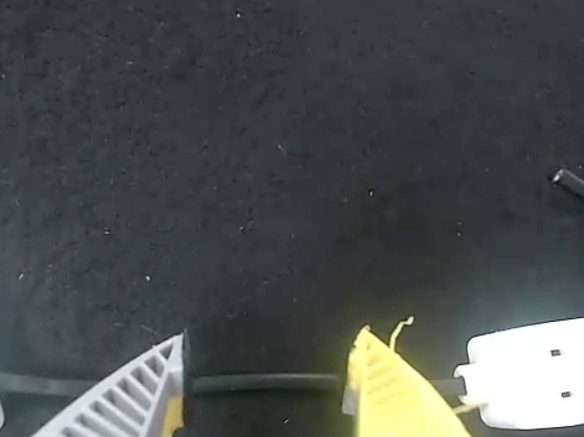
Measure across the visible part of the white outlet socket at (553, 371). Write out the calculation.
Actual size ~ 3.0 cm
Opposite edges: (546, 322), (561, 426)
Size in pixels = sqrt((561 - 546)**2 + (426 - 322)**2) = 105 px
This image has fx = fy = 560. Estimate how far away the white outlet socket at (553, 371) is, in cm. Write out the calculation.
Distance from the camera = focal length * actual size / size in pixels = 560 * 3.0 / 105 = 16.0 cm
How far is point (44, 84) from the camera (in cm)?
19.0
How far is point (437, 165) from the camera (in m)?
0.204
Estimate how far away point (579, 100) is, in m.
0.224
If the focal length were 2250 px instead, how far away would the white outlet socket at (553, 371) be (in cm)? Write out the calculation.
Distance from the camera = focal length * actual size / size in pixels = 2250 * 3.0 / 105 = 64.3 cm
